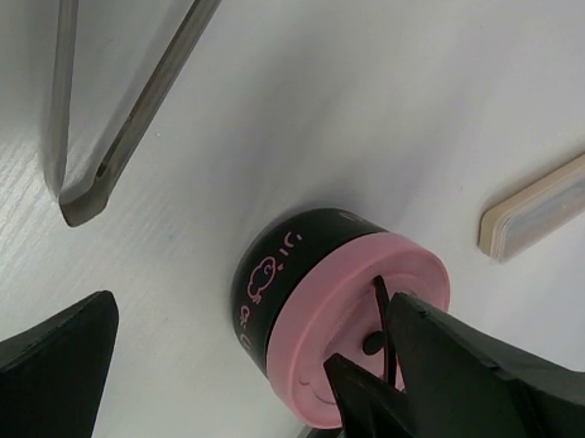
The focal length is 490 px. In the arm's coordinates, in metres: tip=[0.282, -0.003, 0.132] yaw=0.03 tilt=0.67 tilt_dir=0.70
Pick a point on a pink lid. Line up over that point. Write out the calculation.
Pink lid: pixel (329, 313)
Where the gripper would land: (124, 182)
Offset right in the image ≈ 0.076 m
Offset up in the image ≈ -0.062 m
Image right, in the arm's axes = (cos(yaw), sin(yaw)) = (cos(0.03), sin(0.03)) = (1.000, 0.030)
Image up, in the arm's axes = (-sin(yaw), cos(yaw)) = (-0.030, 1.000)
Move = offset right · image right + offset up · image up = 0.076 · (1.000, 0.030) + (-0.062) · (-0.030, 1.000) = (0.078, -0.060) m
New position = tip + move = (0.282, -0.003) + (0.078, -0.060) = (0.360, -0.063) m
Length of the move = √(0.078² + (-0.060)²) = 0.098 m
Lined up to begin with (within 0.02 m)? 0.098 ≥ 0.02, so no
